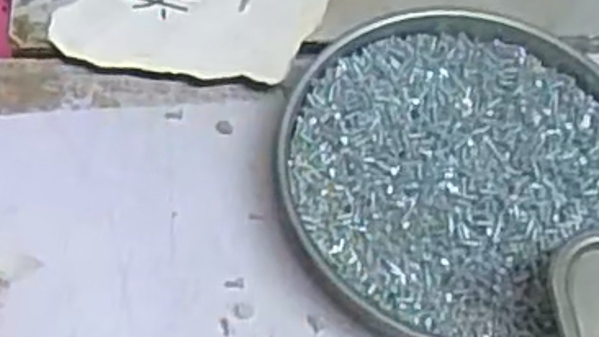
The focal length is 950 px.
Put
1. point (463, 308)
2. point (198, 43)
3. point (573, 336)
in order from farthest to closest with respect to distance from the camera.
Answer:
point (198, 43)
point (463, 308)
point (573, 336)

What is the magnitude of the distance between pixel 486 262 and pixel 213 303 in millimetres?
98

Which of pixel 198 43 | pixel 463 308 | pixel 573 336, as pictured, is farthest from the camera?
pixel 198 43

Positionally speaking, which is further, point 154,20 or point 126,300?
point 154,20

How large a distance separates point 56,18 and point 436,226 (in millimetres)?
172

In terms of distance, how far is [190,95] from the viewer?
381mm

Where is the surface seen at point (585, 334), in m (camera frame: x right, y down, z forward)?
(0.089, 0.052, 0.307)

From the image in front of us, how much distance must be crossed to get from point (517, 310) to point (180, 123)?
144 millimetres

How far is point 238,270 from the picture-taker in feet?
1.13

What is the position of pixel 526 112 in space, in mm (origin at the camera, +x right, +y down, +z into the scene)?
(89, -22, 376)

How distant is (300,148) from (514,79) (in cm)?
9.3

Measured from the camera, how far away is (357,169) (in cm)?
35.9

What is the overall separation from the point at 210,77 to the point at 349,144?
6.2cm

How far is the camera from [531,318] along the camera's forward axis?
13.00 inches

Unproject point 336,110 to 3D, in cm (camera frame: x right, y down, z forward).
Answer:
(1.4, -2.2, 36.2)

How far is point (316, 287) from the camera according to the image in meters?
0.34

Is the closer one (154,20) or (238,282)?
(238,282)

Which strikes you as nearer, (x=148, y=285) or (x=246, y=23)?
(x=148, y=285)

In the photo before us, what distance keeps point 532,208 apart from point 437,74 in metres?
0.07

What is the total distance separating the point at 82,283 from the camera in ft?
1.11

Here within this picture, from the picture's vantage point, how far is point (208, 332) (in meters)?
0.33

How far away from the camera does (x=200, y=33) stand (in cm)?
37.9

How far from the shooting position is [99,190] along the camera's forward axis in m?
0.36
